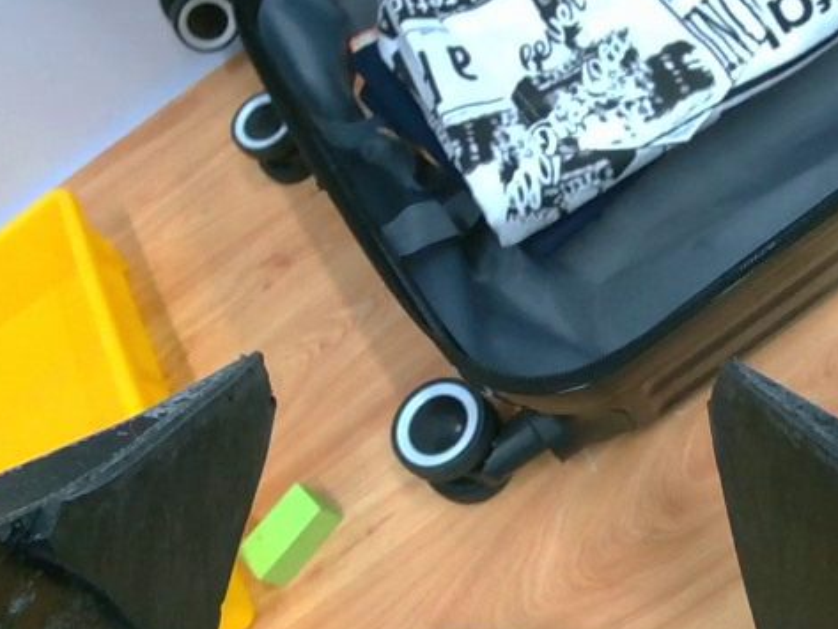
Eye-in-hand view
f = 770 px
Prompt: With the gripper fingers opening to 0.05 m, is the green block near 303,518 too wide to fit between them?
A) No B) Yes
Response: A

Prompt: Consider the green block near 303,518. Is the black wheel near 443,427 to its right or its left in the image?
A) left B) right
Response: B

